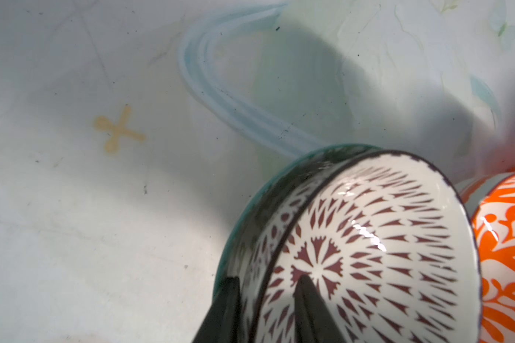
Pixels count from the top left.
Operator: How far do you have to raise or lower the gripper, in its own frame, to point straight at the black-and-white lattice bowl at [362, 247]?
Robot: In the gripper's frame, the vertical correction needed to align with the black-and-white lattice bowl at [362, 247] is 29 mm down.
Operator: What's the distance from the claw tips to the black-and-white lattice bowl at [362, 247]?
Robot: The fingertips are 74 mm from the black-and-white lattice bowl at [362, 247].
